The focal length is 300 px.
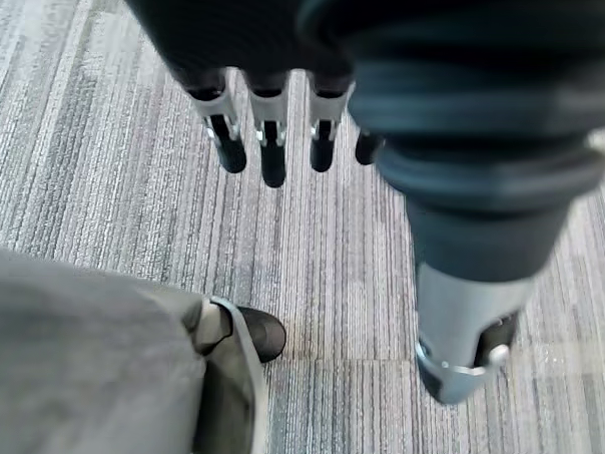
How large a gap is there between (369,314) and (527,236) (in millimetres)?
407

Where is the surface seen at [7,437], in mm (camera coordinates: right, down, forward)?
(-55, 39, 54)

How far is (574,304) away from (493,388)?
0.250 m

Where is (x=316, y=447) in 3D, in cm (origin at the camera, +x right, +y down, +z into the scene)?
(1.7, 27.5, 36.8)

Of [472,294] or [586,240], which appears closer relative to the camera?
[472,294]

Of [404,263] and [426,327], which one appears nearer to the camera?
[426,327]

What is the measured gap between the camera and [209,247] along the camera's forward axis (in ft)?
1.314

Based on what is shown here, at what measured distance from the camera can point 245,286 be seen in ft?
1.307

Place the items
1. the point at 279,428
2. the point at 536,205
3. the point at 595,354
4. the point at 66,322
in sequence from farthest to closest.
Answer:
the point at 595,354 > the point at 279,428 > the point at 66,322 > the point at 536,205

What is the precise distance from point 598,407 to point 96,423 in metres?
0.762

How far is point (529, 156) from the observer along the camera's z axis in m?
0.046

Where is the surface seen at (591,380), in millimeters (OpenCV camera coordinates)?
(510, 270, 511)

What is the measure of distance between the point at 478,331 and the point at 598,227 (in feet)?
2.648

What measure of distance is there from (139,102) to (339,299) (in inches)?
15.51

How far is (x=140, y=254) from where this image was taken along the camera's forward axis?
1.248ft

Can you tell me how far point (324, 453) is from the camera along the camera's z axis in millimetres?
368

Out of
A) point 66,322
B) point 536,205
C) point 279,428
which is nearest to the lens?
point 536,205

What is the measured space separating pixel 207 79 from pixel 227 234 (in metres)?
0.326

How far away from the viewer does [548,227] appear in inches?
1.98

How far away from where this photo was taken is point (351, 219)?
469 millimetres

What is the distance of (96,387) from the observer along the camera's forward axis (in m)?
0.070

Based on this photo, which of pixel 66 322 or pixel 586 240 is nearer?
pixel 66 322

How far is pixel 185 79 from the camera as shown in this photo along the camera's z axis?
0.096 meters
